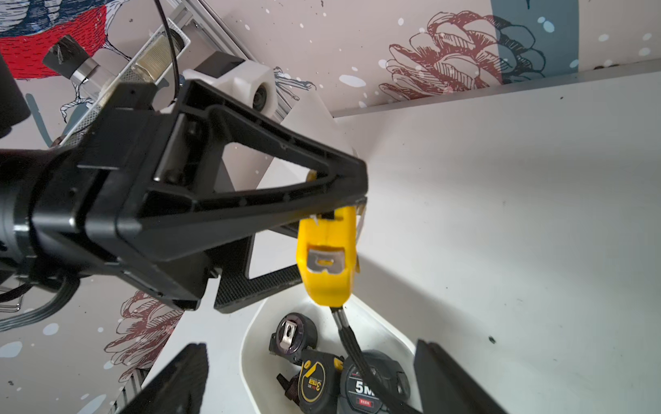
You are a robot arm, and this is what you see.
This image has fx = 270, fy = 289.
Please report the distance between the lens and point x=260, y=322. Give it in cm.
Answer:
38.4 centimetres.
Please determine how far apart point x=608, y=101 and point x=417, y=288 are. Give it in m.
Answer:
0.293 metres.
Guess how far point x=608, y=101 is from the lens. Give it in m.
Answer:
0.334 metres.
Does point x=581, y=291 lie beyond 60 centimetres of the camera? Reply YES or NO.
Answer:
NO.
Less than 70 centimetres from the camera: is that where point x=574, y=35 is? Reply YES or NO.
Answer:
YES.
